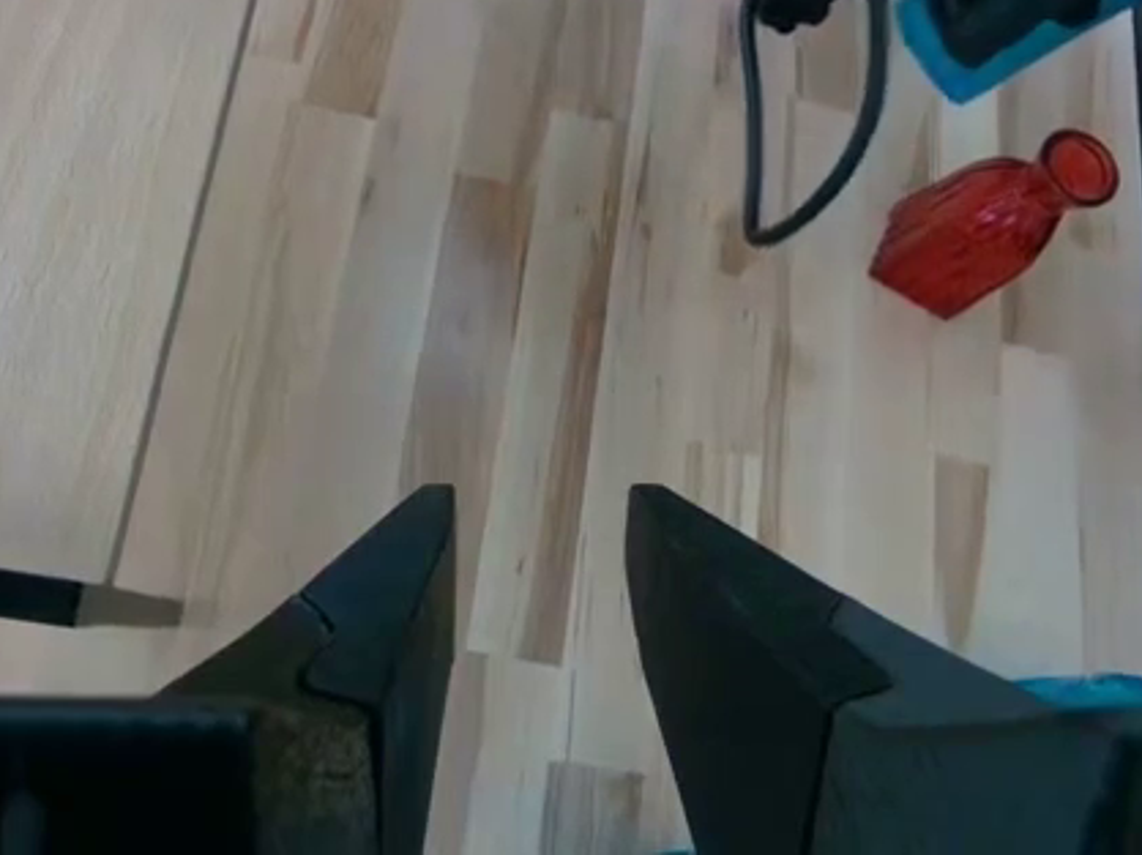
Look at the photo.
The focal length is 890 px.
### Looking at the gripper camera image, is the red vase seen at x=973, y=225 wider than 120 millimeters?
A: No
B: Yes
A: No

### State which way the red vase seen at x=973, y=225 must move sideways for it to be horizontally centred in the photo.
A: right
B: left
B: left

